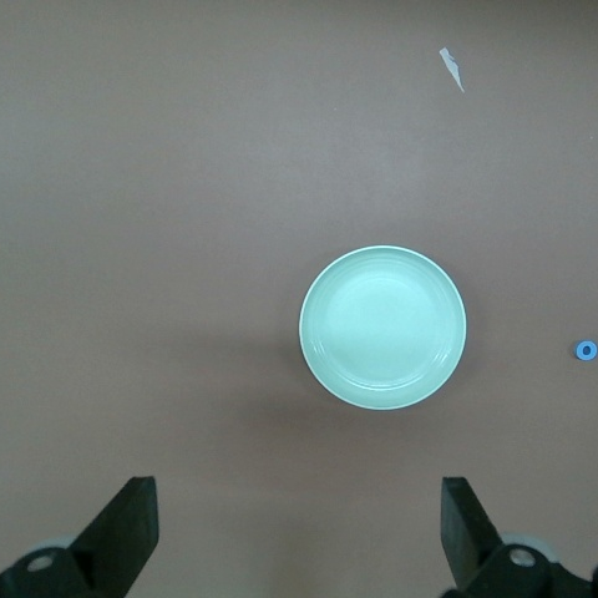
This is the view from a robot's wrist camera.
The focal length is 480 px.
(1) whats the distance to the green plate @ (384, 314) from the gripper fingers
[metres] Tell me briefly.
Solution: My estimate: 0.436 meters.
